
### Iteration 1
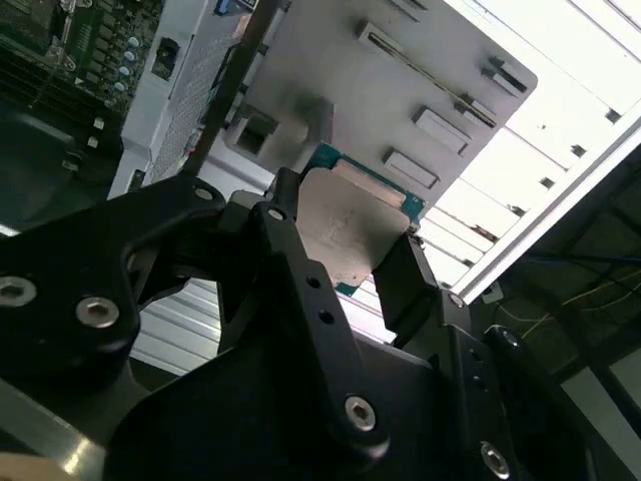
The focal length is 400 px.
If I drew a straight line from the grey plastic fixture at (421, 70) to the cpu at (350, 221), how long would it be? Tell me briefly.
approx 0.254 m
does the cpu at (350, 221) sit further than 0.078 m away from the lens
Yes
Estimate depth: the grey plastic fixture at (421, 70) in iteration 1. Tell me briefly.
Looks like 0.342 m.
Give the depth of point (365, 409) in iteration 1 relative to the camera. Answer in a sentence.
Its depth is about 0.062 m.

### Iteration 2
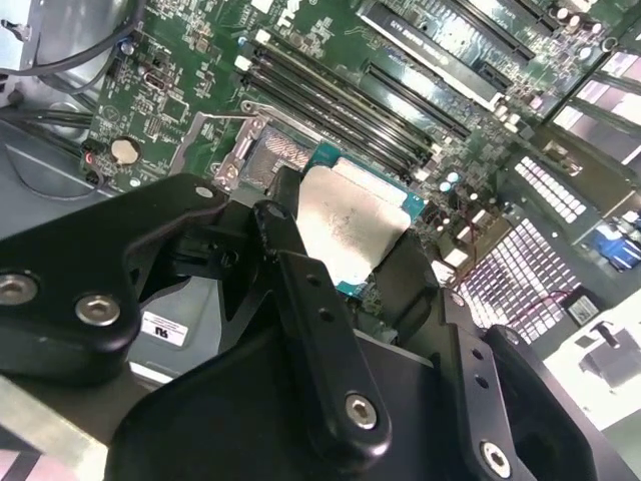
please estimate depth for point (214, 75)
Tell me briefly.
Maybe 0.278 m.
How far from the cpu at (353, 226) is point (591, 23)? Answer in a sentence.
It comes to 0.235 m.
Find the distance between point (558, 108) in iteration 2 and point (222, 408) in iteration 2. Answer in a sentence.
I get 0.314 m.

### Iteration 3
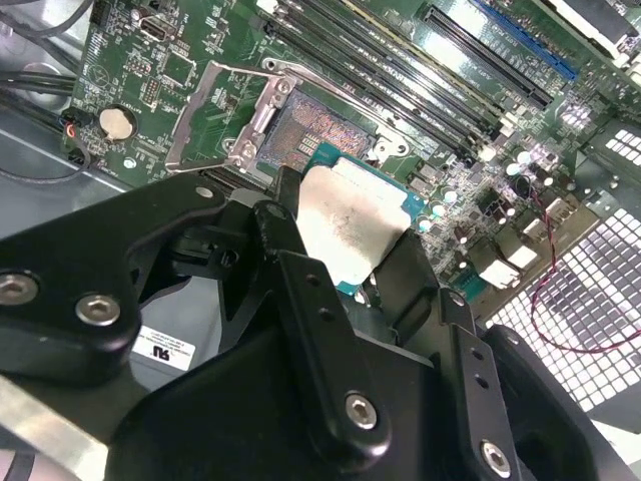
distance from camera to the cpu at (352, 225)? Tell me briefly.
0.148 m or so.
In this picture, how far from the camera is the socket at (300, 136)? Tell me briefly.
Approximately 0.247 m.

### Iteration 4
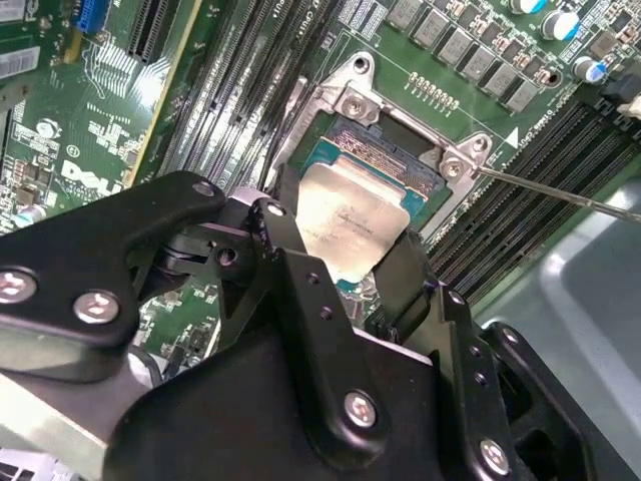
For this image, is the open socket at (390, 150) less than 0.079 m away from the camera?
No
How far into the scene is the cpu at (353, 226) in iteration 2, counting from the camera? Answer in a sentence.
The camera is 0.146 m from the cpu at (353, 226) in iteration 2.
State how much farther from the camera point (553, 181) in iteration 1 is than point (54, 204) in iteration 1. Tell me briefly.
Roughly 0.101 m farther from the camera.
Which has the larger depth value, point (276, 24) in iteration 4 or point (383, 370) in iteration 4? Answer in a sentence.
Point (276, 24) in iteration 4 is the farther one.
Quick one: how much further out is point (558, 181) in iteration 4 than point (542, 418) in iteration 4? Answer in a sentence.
My estimate is 0.069 m.
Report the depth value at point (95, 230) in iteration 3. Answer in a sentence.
It's roughly 0.075 m from the lens.
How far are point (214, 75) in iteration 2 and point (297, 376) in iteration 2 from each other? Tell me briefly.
Around 0.260 m, point to point.
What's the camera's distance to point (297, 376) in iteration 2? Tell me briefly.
Roughly 0.069 m from the viewpoint.
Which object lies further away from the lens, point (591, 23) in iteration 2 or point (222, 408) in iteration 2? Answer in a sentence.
Point (591, 23) in iteration 2 is farther.
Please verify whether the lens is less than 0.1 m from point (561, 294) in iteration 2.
No
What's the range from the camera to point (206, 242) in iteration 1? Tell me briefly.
Somewhere near 0.102 m.
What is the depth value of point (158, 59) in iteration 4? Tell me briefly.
Looks like 0.141 m.
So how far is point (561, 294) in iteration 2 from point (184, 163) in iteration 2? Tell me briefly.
~0.277 m
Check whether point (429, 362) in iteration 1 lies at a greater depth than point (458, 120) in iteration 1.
No
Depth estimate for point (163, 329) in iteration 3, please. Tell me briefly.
0.207 m from the camera.
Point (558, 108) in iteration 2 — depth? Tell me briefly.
Roughly 0.283 m from the viewpoint.
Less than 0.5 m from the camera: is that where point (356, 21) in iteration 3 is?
Yes
